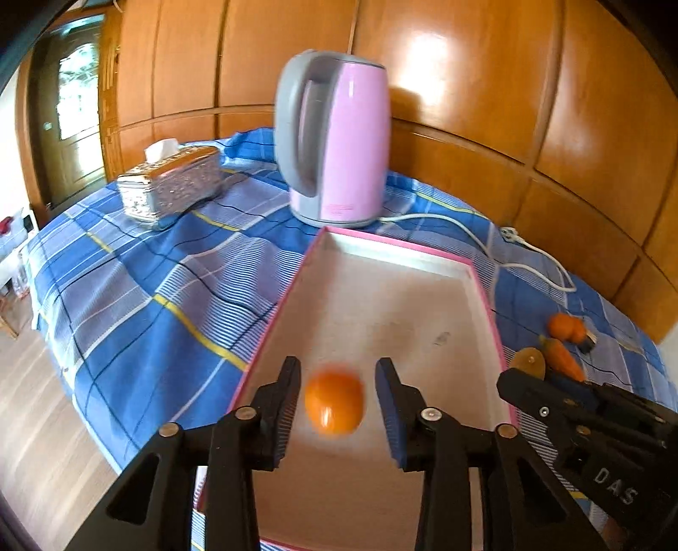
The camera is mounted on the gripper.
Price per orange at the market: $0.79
Input: The surface at (509, 168) or the pink kettle at pixel (334, 140): which one is farther away from the camera?
Output: the surface at (509, 168)
Input: Kindly provide the distance between the surface at (509, 168) and the silver tissue box at pixel (169, 186). Measure in centimeters. No need to be exact.
Output: 59 centimeters
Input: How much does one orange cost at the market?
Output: One orange costs $0.79.
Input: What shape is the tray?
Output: The tray is rectangular.
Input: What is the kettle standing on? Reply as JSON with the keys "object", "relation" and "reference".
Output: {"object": "kettle", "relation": "on", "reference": "checked tablecloth"}
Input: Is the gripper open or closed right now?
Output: It is open.
Input: From the camera's point of view, how much farther is the surface at (454, 169) than the silver tissue box at pixel (169, 186), in centimeters? No need to be exact.
Output: 11 centimeters
Input: Checking: how far is the pink-rimmed white tray at pixel (393, 246) from the pink kettle at pixel (334, 140), in centimeters? No need to be exact.
Output: 14 centimeters
